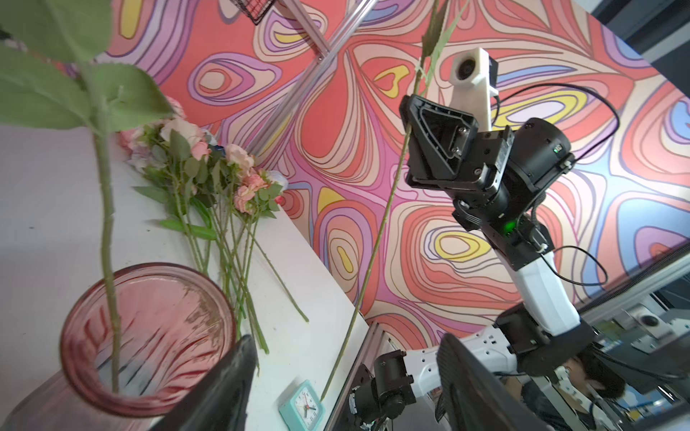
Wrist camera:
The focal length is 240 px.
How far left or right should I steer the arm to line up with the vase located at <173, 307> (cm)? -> Left by 13.8 centimeters
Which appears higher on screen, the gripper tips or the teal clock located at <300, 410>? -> The gripper tips
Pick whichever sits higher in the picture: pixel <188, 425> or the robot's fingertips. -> The robot's fingertips
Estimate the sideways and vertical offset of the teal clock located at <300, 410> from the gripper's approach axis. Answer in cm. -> Left by 7.5 centimeters / down by 36.6 centimeters
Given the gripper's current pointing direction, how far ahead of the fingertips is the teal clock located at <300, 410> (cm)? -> 15.8 centimeters
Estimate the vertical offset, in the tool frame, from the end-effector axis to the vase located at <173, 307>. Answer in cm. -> Down by 6.4 centimeters
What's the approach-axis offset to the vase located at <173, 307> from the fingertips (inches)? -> 3.2 inches
